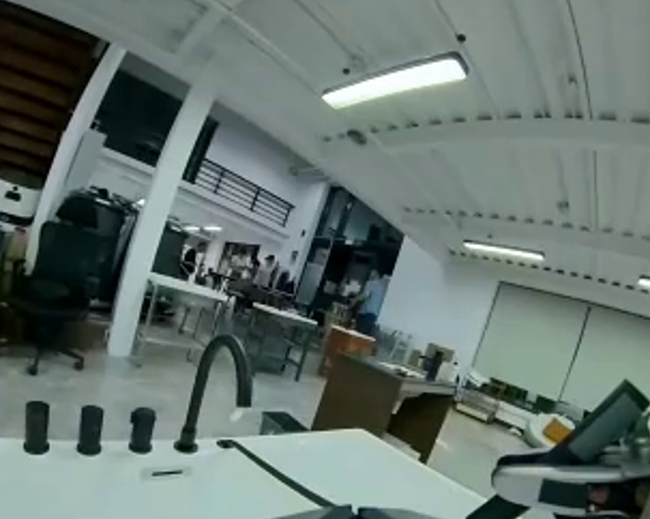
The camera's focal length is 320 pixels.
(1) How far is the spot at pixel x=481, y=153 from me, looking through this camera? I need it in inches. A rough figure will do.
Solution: 124 inches
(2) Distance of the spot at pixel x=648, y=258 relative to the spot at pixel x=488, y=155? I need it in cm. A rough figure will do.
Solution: 225 centimetres
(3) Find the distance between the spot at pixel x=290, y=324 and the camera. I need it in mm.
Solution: 3925 millimetres
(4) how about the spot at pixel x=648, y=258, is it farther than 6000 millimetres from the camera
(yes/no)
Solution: no
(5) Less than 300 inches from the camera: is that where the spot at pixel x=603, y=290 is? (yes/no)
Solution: yes
